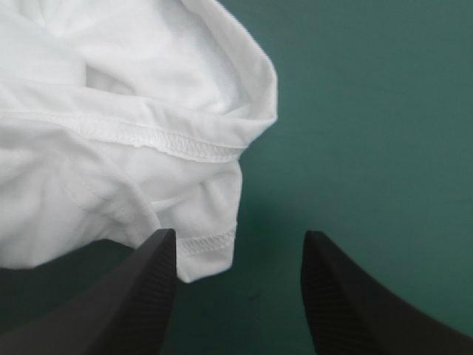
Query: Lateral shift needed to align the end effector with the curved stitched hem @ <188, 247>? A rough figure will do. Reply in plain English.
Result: Seen from the wrist camera, the curved stitched hem @ <188, 247> is offset from the fingertips by 2 cm to the left.
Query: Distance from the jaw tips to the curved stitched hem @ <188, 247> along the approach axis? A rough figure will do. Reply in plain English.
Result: Looking down the gripper's axis, the fingertips are behind the curved stitched hem @ <188, 247> by 3 cm.
